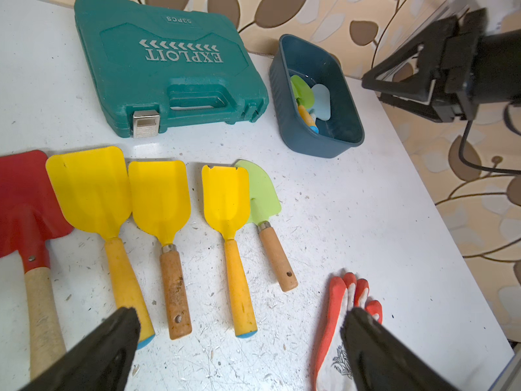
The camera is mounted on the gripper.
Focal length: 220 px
Suppose a robot drags the red shovel a little to the left. Relative to the image, is that away from the centre or toward the centre?
A) toward the centre
B) away from the centre
B)
Using clock directions with 12 straight ahead, is the red shovel nearer 9 o'clock or 3 o'clock for someone behind the camera facing the same way?
A) 3 o'clock
B) 9 o'clock
B)
